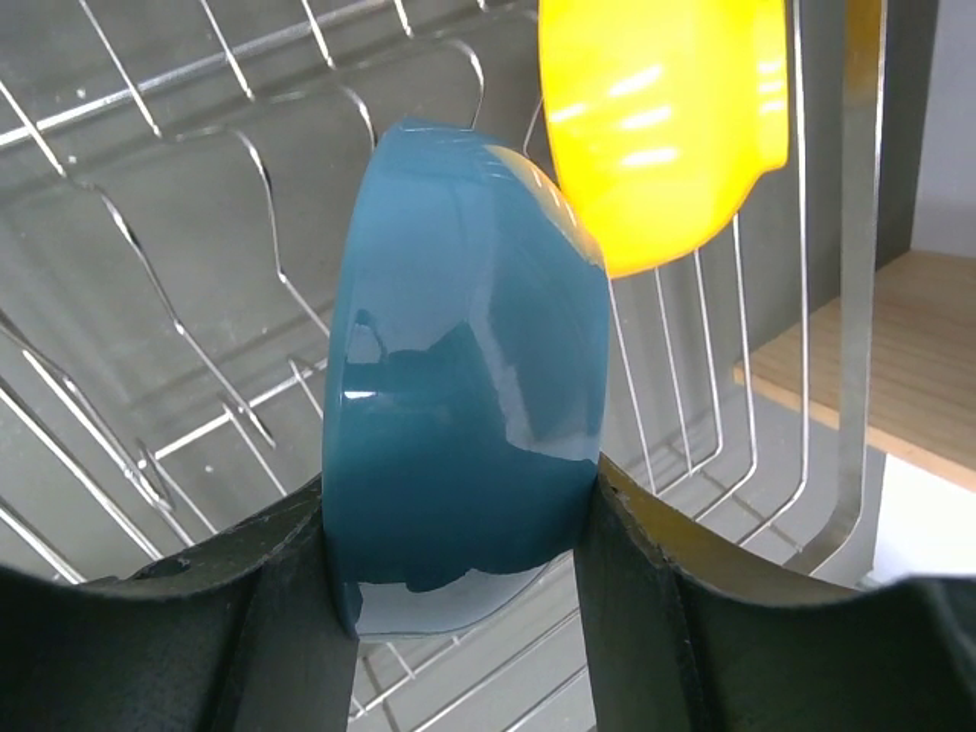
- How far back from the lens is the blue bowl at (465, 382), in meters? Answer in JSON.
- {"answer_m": 0.091}
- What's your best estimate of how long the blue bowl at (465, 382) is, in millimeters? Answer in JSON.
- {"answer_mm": 92}
